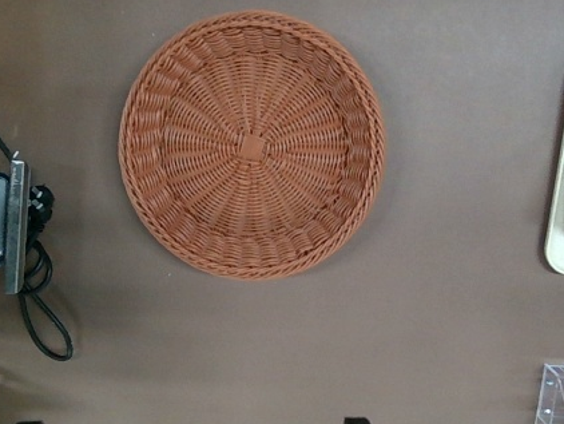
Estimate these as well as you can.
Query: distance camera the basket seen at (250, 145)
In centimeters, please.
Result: The depth is 60.9 centimeters.
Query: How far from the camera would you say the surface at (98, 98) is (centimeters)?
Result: The depth is 61.3 centimeters.
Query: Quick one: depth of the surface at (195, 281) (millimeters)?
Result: Roughly 657 millimeters from the viewpoint.
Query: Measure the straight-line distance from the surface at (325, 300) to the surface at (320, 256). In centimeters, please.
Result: Somewhere around 9.2 centimeters.
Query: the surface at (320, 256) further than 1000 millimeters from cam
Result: no
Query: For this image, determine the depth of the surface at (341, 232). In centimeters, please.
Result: The camera is 58.9 centimeters from the surface at (341, 232).
